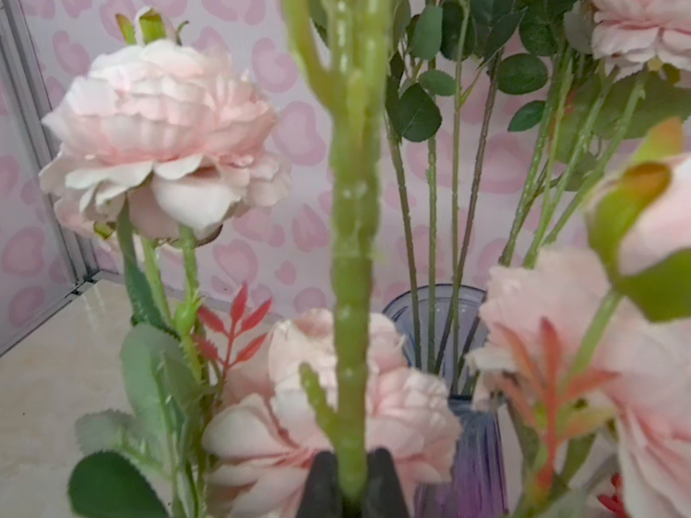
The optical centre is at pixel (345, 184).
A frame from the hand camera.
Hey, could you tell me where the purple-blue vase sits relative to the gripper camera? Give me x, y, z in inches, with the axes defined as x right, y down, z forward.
(3.0, 8.0, 13.6)
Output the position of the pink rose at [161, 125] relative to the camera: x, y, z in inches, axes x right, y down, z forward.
(-2.0, -0.7, 5.4)
